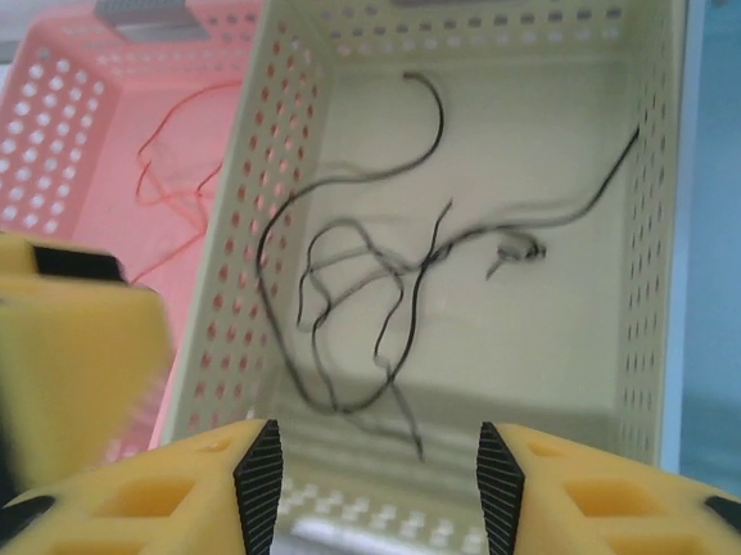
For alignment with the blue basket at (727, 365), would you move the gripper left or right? right
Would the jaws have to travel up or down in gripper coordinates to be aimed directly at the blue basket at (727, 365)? down
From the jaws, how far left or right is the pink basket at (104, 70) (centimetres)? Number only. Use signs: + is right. -22.3
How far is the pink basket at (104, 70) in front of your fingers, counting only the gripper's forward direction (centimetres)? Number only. 35.7
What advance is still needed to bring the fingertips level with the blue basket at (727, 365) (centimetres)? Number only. 12.3
